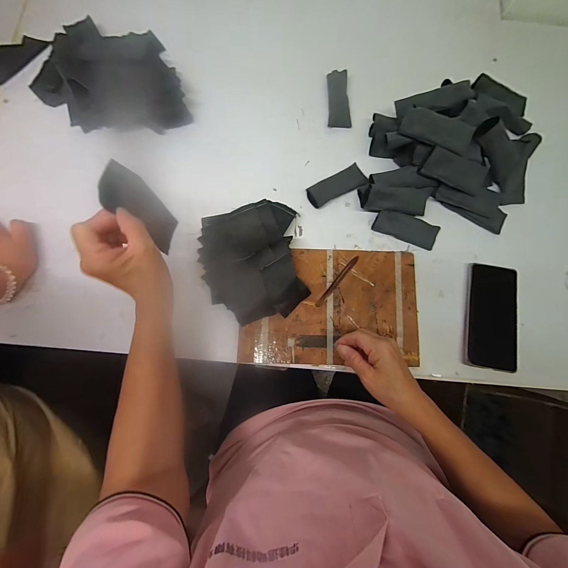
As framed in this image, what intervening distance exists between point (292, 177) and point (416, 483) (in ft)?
1.468

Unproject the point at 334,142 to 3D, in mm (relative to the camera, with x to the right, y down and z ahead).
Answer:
(90, -249, 481)

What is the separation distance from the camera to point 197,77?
0.502 meters

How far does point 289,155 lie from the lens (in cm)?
48.2

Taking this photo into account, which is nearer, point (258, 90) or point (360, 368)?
point (360, 368)

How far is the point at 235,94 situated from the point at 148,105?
0.154m

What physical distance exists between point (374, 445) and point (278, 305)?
0.212 meters

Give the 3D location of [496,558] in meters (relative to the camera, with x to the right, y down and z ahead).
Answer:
(0.158, 0.204, 0.202)

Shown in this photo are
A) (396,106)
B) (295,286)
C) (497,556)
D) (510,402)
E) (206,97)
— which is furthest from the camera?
(510,402)

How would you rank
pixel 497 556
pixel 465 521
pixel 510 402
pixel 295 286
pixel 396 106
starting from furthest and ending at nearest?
pixel 510 402 > pixel 396 106 > pixel 295 286 > pixel 465 521 > pixel 497 556

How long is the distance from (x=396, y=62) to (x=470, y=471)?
640 mm

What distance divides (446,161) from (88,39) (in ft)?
2.153

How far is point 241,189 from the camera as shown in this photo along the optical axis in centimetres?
46.7

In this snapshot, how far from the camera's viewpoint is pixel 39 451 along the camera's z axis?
0.421 metres

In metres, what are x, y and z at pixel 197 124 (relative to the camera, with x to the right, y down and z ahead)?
(-0.152, -0.282, 0.480)

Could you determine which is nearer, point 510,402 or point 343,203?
point 343,203

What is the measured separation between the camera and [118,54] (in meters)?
0.483

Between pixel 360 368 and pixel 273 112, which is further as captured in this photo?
pixel 273 112

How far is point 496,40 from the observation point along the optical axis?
527 millimetres

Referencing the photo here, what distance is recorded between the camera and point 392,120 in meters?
0.454

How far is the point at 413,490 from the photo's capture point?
26.0 cm

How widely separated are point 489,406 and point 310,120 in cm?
102.8

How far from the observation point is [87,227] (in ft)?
0.840
